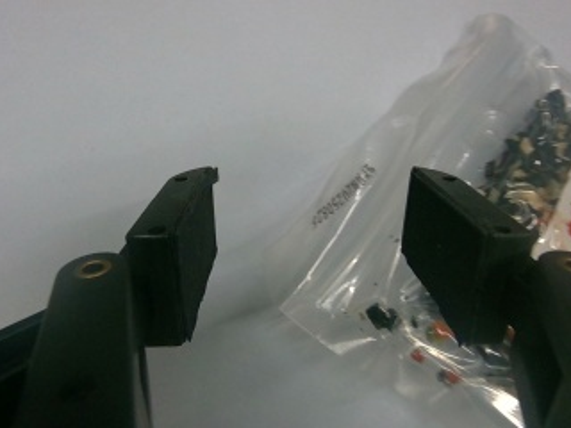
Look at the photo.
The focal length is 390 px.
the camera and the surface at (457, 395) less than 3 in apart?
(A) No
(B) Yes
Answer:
A
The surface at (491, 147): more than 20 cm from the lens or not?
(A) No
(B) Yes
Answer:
A
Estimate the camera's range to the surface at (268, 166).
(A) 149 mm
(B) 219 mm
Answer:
A
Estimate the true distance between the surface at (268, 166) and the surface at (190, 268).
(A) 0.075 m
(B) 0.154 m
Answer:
A
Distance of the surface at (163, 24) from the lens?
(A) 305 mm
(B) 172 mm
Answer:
B
